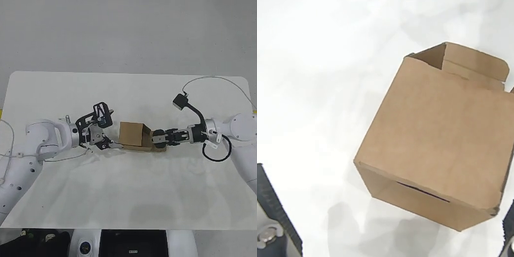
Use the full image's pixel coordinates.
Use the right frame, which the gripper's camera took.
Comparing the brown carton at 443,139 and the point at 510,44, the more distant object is the point at 510,44.
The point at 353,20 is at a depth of 302 mm.
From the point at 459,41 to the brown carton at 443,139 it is 187 mm.
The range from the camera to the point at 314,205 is 195 mm.
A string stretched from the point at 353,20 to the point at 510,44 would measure 183 mm.
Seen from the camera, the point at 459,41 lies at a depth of 279 mm.
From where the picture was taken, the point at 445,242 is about 173 mm away.
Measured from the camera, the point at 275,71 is 270 mm away.
